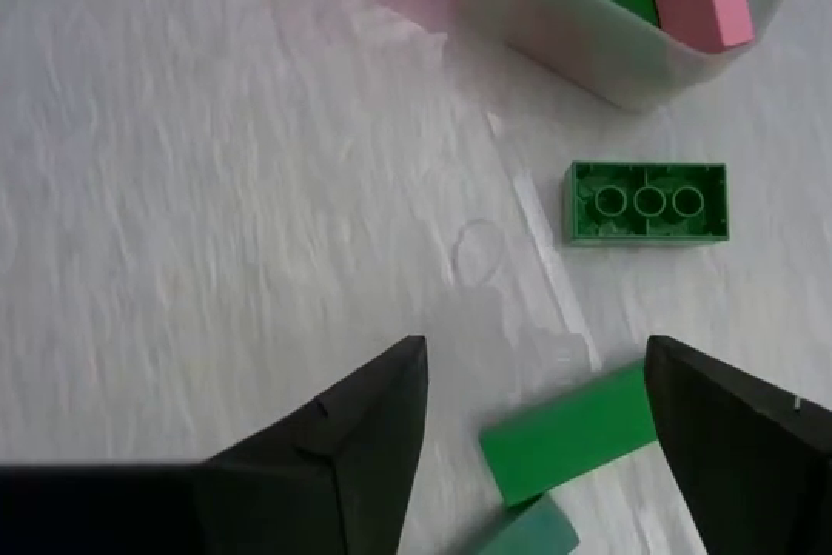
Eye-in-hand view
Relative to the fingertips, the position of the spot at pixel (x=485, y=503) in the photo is lower.
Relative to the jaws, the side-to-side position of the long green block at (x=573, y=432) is 1.0 in to the right.
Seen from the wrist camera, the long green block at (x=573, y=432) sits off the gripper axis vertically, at 2.9 in down.
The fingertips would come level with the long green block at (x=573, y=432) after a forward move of 2.8 in.
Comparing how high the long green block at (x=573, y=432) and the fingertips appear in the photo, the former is lower.
